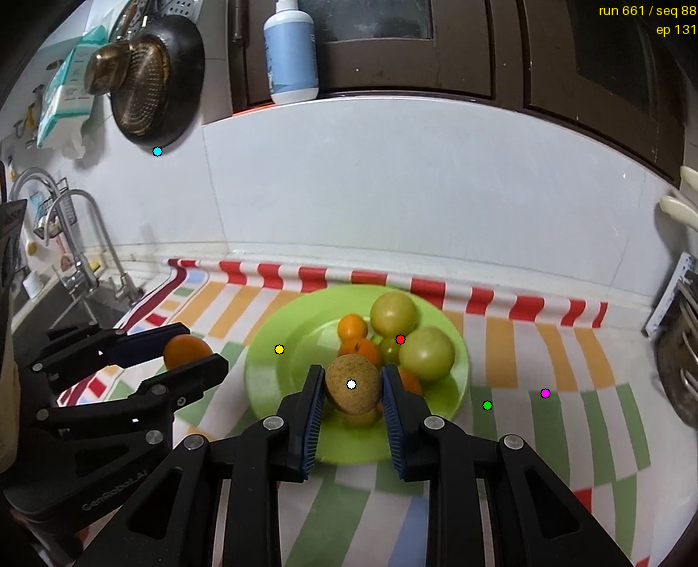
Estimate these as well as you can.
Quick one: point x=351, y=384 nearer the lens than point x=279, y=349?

yes

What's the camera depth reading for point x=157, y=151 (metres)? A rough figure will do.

0.29

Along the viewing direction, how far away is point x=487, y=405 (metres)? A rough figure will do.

0.22

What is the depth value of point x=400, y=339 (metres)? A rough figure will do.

0.26

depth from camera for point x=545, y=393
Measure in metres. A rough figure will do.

0.21

